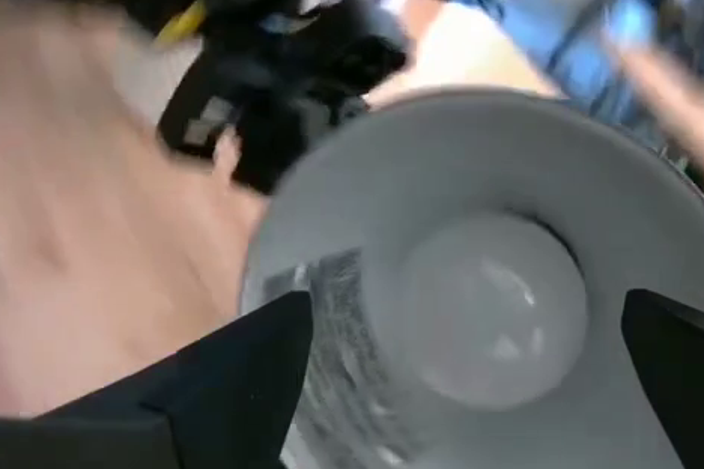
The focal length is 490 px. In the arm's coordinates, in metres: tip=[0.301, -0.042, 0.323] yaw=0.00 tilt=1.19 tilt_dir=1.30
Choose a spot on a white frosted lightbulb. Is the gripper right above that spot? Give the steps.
White frosted lightbulb: pixel (492, 310)
Where the gripper would land: (328, 416)
Error right in the picture: about 0.044 m
Error up in the picture: about 0.038 m
Picture right, in the arm's axes = (cos(yaw), sin(yaw)) = (cos(0.00), sin(0.00)) = (1.000, 0.000)
Picture up, in the arm's axes = (-sin(yaw), cos(yaw)) = (0.000, 1.000)
Move = error right * picture right + error up * picture up = 0.044 * (1.000, 0.000) + 0.038 * (0.000, 1.000) = (0.044, 0.038) m
Target = tip + move = (0.301, -0.042) + (0.044, 0.038) = (0.345, -0.004) m
Length of the move = sqrt(0.044^2 + 0.038^2) = 0.058 m
Lined up (within 0.02 m)? 0.058 >= 0.02, so no
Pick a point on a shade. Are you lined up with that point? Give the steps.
Shade: pixel (372, 211)
Where the gripper would land: (328, 416)
Error right in the picture: about -0.011 m, after correcting for the viewing angle (in raw pixels, the point is right of the landing spot)
Error up in the picture: about 0.052 m
Picture right, in the arm's axes = (cos(yaw), sin(yaw)) = (cos(0.00), sin(0.00)) = (1.000, 0.000)
Picture up, in the arm's axes = (-sin(yaw), cos(yaw)) = (0.000, 1.000)
Move = error right * picture right + error up * picture up = -0.011 * (1.000, 0.000) + 0.052 * (0.000, 1.000) = (-0.011, 0.052) m
Target = tip + move = (0.301, -0.042) + (-0.011, 0.052) = (0.290, 0.010) m
Length of the move = sqrt((-0.011)^2 + 0.052^2) = 0.053 m
Lined up (within 0.02 m)? 0.053 >= 0.02, so no
